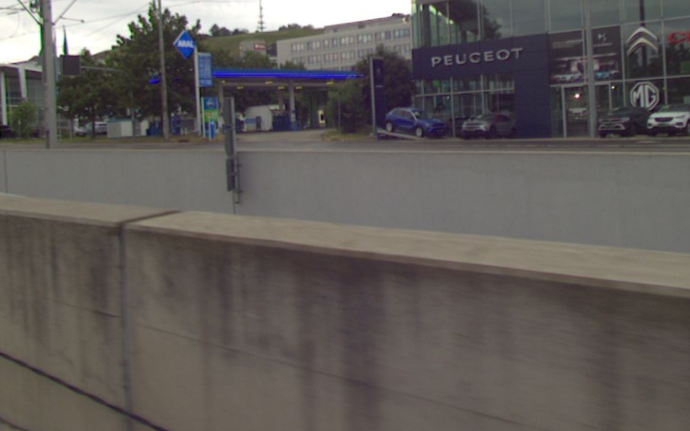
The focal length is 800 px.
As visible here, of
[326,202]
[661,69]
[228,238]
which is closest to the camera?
[326,202]

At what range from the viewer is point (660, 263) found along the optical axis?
36.4 ft

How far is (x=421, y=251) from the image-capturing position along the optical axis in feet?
45.2

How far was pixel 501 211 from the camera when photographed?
41.6ft

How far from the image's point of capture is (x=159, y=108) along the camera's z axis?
60633 millimetres

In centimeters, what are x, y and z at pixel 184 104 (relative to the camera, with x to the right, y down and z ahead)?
(-1248, -837, 6112)

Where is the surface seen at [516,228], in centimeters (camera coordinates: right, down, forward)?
(267, 20, 1251)

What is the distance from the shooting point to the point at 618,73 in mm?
43149

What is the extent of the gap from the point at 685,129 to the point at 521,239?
2774cm

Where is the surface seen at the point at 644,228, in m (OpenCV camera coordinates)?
(4.17, 0.17, 11.19)

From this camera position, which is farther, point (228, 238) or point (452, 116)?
point (452, 116)

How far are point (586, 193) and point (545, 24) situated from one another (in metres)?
36.2

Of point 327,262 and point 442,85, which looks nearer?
point 327,262

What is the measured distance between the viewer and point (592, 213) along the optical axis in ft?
38.4

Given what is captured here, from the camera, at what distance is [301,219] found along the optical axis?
15.6 meters

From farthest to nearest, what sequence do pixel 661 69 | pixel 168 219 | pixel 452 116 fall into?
pixel 452 116 → pixel 661 69 → pixel 168 219

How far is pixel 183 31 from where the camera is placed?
6154 cm

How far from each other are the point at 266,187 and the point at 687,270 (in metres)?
8.27

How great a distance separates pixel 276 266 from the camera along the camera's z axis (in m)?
16.2

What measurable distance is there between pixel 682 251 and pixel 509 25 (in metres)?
38.1

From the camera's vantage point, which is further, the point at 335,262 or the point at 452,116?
the point at 452,116

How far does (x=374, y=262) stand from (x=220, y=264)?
4.29 meters

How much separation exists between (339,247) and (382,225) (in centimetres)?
114
